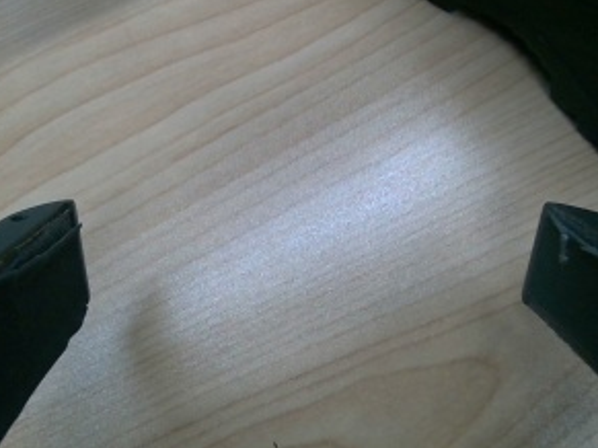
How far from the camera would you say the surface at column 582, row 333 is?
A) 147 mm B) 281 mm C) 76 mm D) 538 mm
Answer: C)
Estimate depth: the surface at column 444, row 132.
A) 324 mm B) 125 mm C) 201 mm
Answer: B)
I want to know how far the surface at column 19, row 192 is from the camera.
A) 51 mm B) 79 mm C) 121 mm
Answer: C)
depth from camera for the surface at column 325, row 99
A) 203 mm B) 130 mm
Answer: B)
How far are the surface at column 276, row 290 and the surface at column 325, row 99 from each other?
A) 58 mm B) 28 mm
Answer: A)
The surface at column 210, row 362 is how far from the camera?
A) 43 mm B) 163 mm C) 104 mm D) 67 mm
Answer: C)
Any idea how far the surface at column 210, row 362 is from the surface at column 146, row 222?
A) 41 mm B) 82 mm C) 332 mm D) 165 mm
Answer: A)
